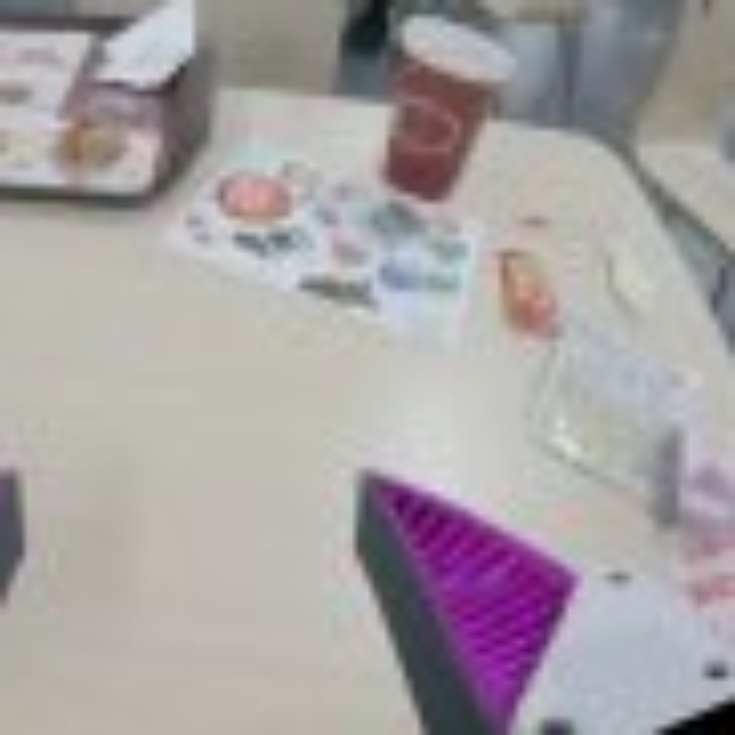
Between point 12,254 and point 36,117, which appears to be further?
point 36,117

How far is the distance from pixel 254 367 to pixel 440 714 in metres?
0.33

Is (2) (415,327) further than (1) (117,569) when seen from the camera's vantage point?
Yes

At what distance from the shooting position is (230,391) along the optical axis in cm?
39.7

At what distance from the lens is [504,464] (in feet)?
1.35

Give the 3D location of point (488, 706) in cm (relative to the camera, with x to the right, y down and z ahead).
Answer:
(1.8, 4.5, 8.5)

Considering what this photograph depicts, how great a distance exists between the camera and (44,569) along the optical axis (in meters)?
0.30

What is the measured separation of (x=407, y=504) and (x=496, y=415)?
305 millimetres

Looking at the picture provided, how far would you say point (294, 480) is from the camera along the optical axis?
14.63 inches

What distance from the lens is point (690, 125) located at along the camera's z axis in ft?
4.55

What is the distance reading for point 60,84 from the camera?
1.753 feet

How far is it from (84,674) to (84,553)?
6.3cm

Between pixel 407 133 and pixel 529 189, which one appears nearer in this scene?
pixel 407 133

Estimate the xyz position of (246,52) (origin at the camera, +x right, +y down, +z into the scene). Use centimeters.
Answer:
(-14.6, -40.2, 83.3)

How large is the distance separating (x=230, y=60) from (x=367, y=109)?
0.30 meters

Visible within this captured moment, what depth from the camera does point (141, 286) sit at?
42.8cm

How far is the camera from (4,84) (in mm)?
518

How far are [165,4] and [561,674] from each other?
2.840 feet

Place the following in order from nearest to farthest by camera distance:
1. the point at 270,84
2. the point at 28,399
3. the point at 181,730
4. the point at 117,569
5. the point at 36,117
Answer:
1. the point at 181,730
2. the point at 117,569
3. the point at 28,399
4. the point at 36,117
5. the point at 270,84

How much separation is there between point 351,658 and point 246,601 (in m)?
0.06

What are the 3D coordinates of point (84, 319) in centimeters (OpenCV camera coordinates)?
(-16.9, -2.6, 40.1)

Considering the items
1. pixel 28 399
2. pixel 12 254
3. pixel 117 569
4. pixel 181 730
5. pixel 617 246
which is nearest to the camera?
pixel 181 730

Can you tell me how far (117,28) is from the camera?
61.8cm
